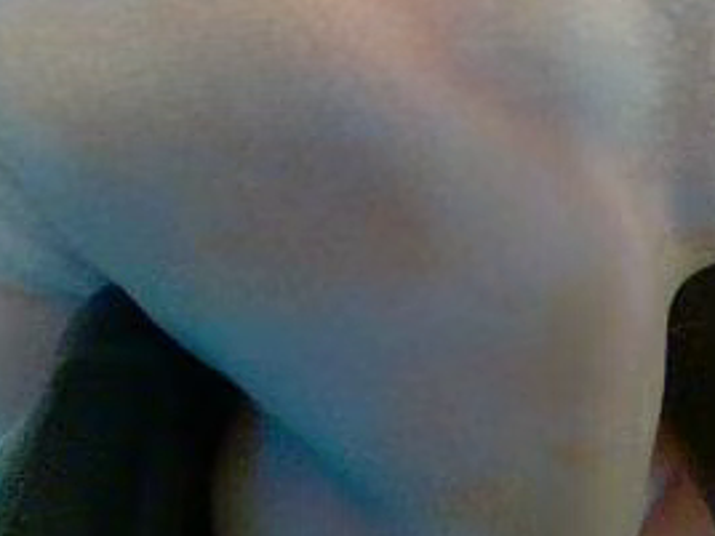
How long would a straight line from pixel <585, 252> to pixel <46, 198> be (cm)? My estimate is 3 cm.
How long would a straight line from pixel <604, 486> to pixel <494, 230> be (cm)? My estimate is 2 cm.
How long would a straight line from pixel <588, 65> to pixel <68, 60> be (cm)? My estimate is 3 cm.
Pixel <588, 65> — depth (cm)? Its depth is about 7 cm.
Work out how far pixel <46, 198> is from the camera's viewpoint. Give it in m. Depth: 0.07 m.
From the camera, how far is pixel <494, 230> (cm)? Pixel <494, 230> sits about 7 cm away.
